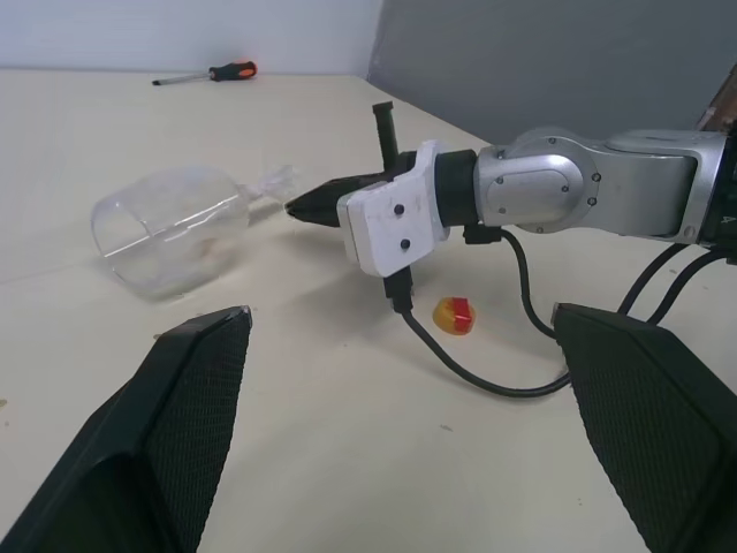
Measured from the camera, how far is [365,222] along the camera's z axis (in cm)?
22.8

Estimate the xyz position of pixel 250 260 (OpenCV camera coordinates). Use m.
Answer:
(-0.089, -0.013, 0.343)

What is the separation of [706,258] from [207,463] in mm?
295

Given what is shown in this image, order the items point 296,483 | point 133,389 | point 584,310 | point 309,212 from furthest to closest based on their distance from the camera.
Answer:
point 309,212, point 296,483, point 584,310, point 133,389

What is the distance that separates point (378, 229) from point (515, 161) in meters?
0.087

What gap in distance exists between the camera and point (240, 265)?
1.099 ft

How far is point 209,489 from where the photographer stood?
0.076 meters

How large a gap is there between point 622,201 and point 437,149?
108mm

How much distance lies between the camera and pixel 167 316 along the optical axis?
282mm

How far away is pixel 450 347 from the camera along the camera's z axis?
0.314 m

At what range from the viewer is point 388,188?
0.237 metres

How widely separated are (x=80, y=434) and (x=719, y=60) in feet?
2.669

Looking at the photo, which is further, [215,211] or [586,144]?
[215,211]

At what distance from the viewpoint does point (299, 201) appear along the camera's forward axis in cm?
31.6

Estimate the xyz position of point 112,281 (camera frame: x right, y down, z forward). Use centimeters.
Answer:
(-16.7, 0.2, 29.4)

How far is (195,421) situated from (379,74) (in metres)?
0.963

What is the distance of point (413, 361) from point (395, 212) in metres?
0.106

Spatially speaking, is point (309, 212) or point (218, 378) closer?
point (218, 378)

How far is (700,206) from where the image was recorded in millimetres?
228

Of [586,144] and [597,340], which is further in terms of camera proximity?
[586,144]

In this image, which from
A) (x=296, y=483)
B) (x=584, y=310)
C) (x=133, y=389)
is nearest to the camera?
(x=133, y=389)

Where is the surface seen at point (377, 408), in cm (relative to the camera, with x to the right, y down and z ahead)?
(0.5, 7.4, 25.9)

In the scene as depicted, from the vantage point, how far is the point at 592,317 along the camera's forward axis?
0.089m
